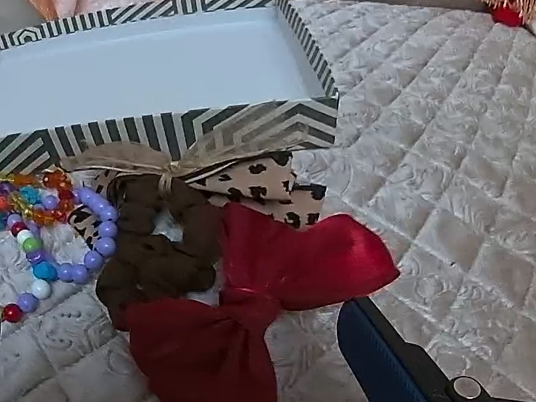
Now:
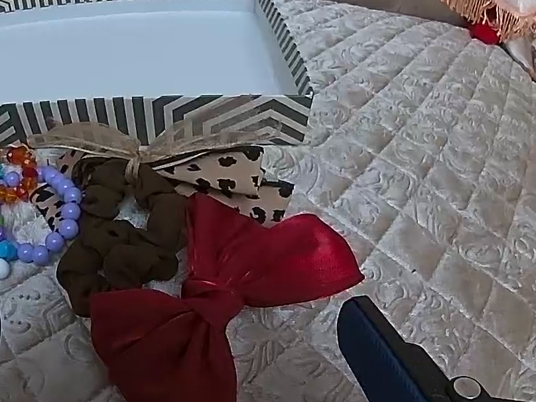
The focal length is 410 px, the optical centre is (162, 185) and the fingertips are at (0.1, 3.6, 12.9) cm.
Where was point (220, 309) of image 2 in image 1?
[258, 315]
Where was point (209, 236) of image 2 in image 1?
[244, 244]
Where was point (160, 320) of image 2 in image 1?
[196, 329]
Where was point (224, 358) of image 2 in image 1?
[263, 364]
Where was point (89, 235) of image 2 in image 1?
[125, 251]
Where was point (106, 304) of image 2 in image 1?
[140, 315]
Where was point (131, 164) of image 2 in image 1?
[163, 179]
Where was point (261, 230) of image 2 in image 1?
[295, 234]
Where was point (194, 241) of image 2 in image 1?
[229, 249]
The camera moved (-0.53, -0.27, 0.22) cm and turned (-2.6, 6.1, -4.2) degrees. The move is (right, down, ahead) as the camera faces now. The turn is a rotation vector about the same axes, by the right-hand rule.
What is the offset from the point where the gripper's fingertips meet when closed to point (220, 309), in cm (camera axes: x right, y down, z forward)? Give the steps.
Same point in image 1: (258, 315)
Lens distortion: too large to triangulate
Estimated depth: about 14.6 cm
Right of the camera: about 2.2 cm
Down from the camera: about 4.6 cm
Offset = (right, down, depth) - fingertips = (2.2, 4.6, 14.6) - (0.1, 3.6, 12.9) = (2.1, 1.0, 1.7) cm
Between the fingers? maybe
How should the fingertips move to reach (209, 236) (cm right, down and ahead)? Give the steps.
Same point in image 1: (244, 244)
Lens distortion: small
Without the rotation = (244, 244) rotated by (2.6, -6.1, 4.2) degrees = (195, 229)
Disparity in x = 195 - 209 = -14 px
Pixels from centre = 195 - 162 = 33 px
Depth = (focal length * move right - pixels from centre * move ahead) / disparity = (410 * (-0.53) - 33 * 0.22) / (-14) = (-217.3 - 7.26) / (-14) = -224.56 / (-14) = 16.0 cm
Right of the camera = (x - centre x) * depth / focal length = (209 - 162) * 16.0 / 410 = 1.8 cm
Down from the camera = (y - centre y) * depth / focal length = (236 - 185) * 16.0 / 410 = 2.0 cm
Offset = (right, down, depth) - fingertips = (1.8, 2.0, 16.0) - (0.1, 3.6, 12.9) = (1.7, -1.6, 3.1) cm
Between the fingers? no
